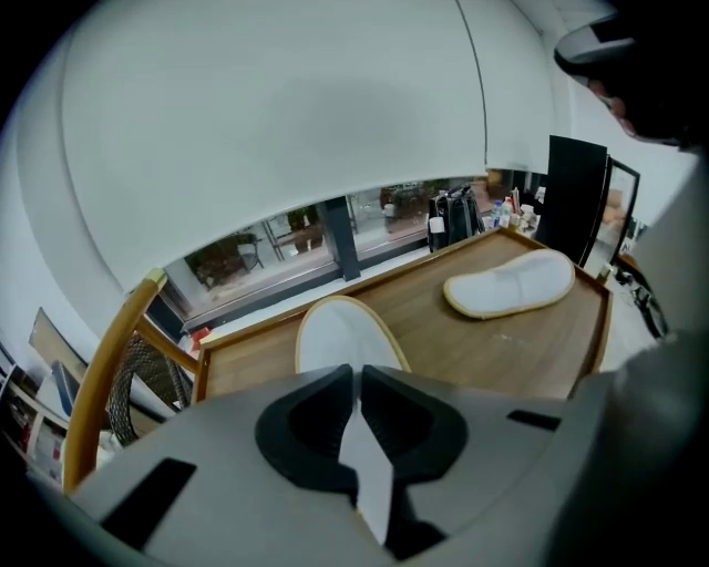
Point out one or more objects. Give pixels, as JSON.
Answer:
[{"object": "slipper", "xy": [513, 284]}]

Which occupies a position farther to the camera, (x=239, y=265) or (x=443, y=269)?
(x=239, y=265)

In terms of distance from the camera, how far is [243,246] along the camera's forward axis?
0.769m

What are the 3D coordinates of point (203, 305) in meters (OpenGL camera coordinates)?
(-0.876, -0.121, -0.773)

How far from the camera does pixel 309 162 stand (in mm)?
423

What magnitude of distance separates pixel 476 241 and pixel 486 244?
24 mm

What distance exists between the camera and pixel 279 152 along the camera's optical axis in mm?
378

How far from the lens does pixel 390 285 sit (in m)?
0.262

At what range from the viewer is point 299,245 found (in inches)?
33.37

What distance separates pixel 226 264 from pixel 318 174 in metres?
0.716

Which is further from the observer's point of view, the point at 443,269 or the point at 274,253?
the point at 274,253

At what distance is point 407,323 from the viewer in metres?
0.207

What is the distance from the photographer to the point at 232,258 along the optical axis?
0.783 meters

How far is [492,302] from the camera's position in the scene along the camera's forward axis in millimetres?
190

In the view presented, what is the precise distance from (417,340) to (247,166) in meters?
0.574

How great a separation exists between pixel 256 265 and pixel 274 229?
0.234m

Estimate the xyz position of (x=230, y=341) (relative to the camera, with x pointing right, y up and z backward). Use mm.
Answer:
(-185, -86, -210)
